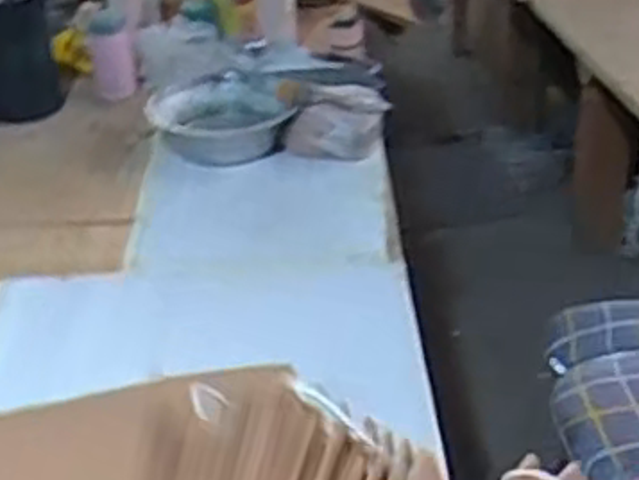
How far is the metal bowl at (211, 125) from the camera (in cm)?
152.4
